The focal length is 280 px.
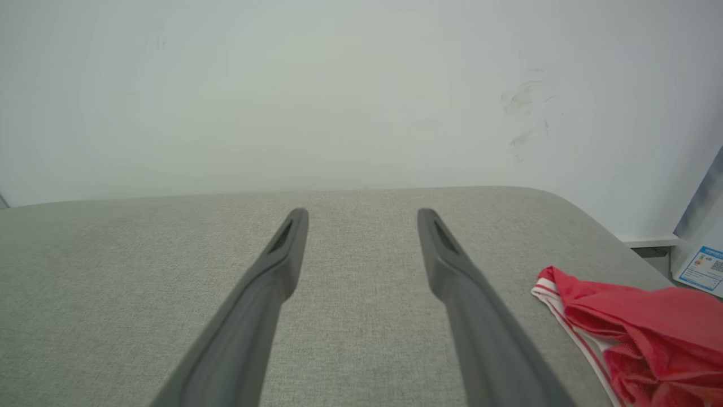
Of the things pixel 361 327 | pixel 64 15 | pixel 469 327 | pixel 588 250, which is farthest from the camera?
pixel 64 15

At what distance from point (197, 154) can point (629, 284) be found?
0.784 meters

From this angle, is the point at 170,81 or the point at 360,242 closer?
the point at 360,242

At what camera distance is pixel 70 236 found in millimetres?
375

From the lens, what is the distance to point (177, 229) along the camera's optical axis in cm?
37.3

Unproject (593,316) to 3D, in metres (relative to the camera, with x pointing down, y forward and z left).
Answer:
(0.087, 0.203, -0.177)

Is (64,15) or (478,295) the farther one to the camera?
(64,15)

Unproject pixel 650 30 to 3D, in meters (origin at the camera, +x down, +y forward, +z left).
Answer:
(-0.334, 0.506, -0.570)

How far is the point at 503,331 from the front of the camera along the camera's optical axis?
0.062 metres

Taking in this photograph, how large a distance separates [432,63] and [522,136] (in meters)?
0.261

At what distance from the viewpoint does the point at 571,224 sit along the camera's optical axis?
1.205 ft

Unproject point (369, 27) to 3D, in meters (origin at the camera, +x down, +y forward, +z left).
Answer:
(-0.331, 0.525, -0.017)

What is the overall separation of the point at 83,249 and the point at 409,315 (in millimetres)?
411

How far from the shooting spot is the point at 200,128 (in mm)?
620

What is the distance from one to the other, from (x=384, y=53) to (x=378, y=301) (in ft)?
1.580

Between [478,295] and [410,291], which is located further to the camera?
[410,291]

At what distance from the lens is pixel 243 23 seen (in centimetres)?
52.5

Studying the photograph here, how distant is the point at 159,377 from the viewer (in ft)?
0.658

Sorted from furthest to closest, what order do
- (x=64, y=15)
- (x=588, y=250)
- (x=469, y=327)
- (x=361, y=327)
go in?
(x=64, y=15) > (x=588, y=250) > (x=361, y=327) > (x=469, y=327)

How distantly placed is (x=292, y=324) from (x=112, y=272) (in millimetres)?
230

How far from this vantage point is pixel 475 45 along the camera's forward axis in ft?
1.749

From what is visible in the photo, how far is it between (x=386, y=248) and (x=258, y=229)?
6.79 inches

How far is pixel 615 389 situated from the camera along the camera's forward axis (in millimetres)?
180
